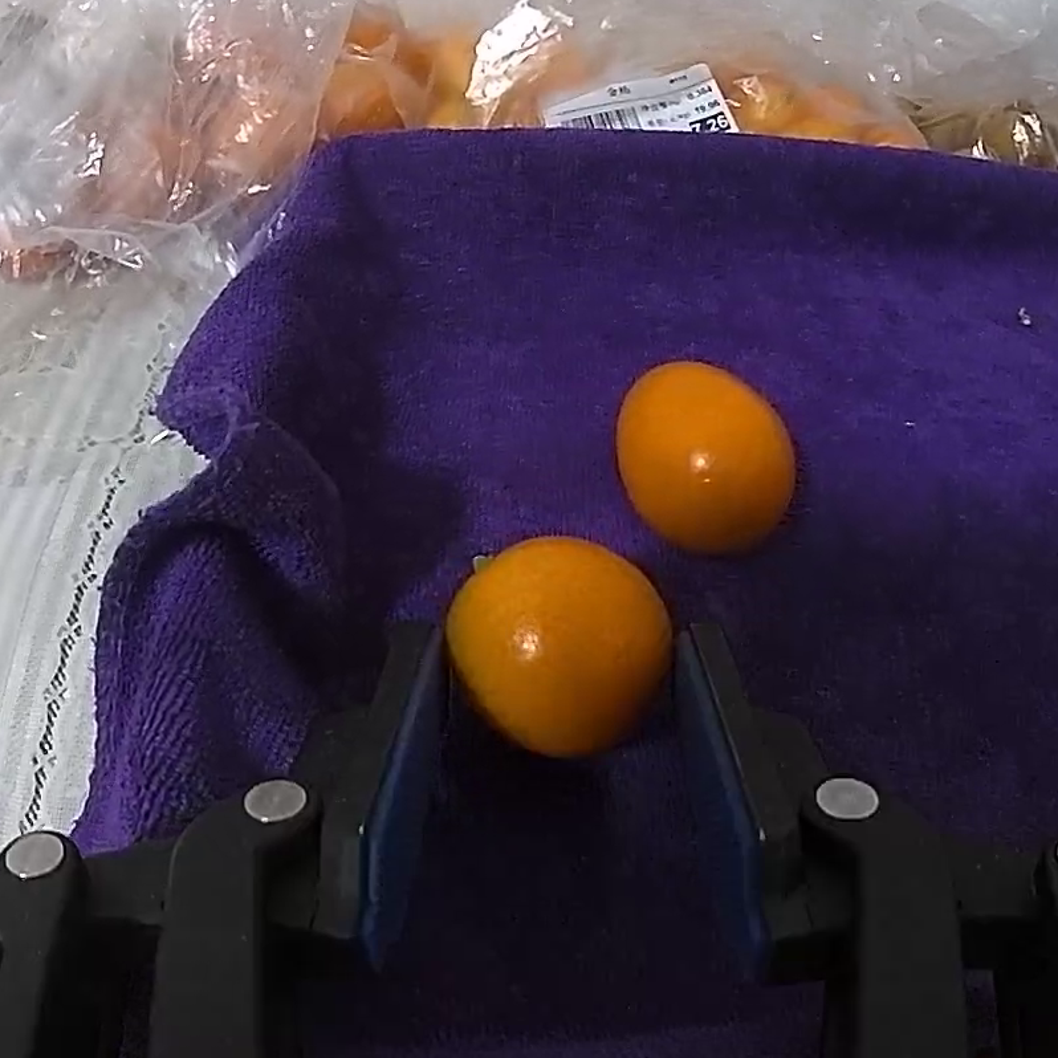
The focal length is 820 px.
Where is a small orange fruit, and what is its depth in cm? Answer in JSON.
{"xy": [560, 641], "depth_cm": 10.7}
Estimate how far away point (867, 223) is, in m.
0.217
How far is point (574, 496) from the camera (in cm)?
16.3
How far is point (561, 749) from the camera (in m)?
0.108
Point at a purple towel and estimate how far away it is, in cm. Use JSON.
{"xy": [1038, 605], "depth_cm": 14.6}
